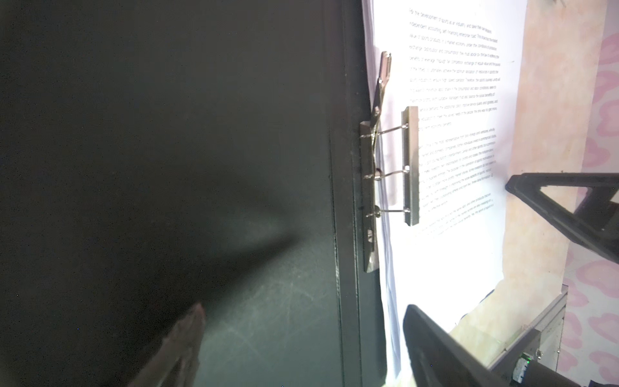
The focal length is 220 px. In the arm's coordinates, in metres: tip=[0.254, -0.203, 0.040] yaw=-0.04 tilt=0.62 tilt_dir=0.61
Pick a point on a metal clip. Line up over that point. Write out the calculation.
Metal clip: pixel (410, 163)
Spot straight below the gripper: (274, 287)
Gap right in the picture ≈ 0.080 m
Gap up in the picture ≈ 0.062 m
Picture right, in the arm's axes = (cos(yaw), sin(yaw)) = (cos(-0.04), sin(-0.04)) = (0.999, -0.040)
Picture up, in the arm's axes = (-sin(yaw), cos(yaw)) = (0.040, 0.999)
Move = gap right · picture right + gap up · picture up = 0.080 · (0.999, -0.040) + 0.062 · (0.040, 0.999) = (0.082, 0.059) m
Goal = tip + move = (0.254, -0.203) + (0.082, 0.059) = (0.336, -0.144) m
Distance to move = √(0.082² + 0.059²) = 0.101 m
Lined up before the move (within 0.02 m)? 0.101 ≥ 0.02, so no
